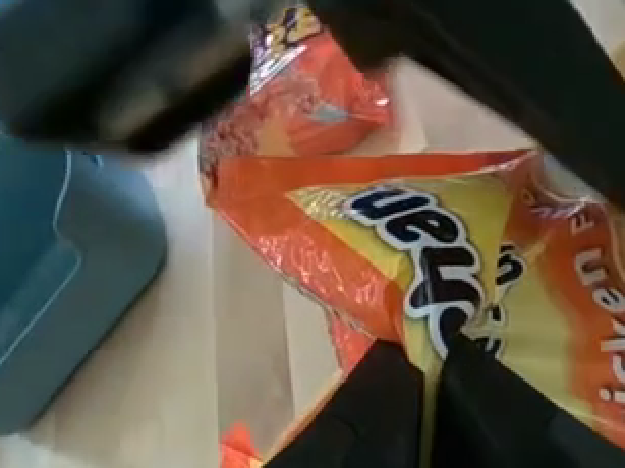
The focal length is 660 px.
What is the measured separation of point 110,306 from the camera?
1.283 ft

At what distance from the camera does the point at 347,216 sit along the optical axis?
4.70 inches

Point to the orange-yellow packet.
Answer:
(509, 300)

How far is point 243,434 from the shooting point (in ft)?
0.991

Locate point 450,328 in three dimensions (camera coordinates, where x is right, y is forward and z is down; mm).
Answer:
(21, 98, 14)

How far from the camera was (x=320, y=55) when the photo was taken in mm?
330

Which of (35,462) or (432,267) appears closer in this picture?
(432,267)

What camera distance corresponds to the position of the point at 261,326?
325 millimetres

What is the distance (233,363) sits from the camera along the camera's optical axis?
0.327m

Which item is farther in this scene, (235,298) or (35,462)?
(35,462)

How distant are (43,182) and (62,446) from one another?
0.591 ft

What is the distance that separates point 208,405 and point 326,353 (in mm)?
75

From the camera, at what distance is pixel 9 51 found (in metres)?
0.097

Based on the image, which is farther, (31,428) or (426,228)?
(31,428)

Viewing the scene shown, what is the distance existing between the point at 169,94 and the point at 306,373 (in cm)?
18.3

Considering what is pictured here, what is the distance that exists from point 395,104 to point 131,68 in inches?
8.81

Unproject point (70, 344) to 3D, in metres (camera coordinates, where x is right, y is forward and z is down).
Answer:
(-0.140, 0.392, 0.065)

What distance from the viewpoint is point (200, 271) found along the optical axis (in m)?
0.376
